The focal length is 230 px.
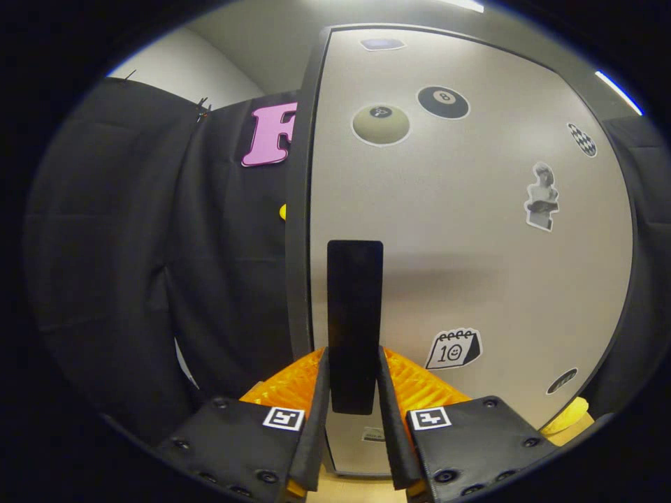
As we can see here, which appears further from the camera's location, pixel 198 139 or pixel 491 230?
pixel 198 139

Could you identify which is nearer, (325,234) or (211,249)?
(325,234)

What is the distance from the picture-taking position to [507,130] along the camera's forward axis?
123 millimetres

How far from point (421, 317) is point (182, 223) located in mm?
816

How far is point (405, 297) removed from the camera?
5.98 inches

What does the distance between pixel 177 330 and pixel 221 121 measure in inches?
37.52

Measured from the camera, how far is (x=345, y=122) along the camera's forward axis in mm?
156

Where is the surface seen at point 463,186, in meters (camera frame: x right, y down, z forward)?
(0.093, -0.055, 0.139)

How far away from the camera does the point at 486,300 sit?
13.8 centimetres

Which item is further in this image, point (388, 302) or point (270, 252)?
point (270, 252)

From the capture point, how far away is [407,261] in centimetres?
15.0

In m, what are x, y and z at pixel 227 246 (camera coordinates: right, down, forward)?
(-0.298, -0.015, 0.564)

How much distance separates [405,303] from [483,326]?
0.071 m

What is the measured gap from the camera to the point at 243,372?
646mm

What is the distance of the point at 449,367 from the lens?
0.145 m

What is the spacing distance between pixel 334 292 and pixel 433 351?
103 millimetres

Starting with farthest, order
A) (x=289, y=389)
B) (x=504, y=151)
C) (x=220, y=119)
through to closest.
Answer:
1. (x=220, y=119)
2. (x=504, y=151)
3. (x=289, y=389)

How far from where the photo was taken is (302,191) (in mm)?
164

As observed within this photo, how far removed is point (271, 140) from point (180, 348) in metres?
0.922

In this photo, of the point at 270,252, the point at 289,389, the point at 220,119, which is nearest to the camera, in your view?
the point at 289,389

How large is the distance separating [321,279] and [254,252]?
0.430 meters

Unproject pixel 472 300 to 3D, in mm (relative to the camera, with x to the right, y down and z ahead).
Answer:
(101, 42, 141)

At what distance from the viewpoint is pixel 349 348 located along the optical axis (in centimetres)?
12.0
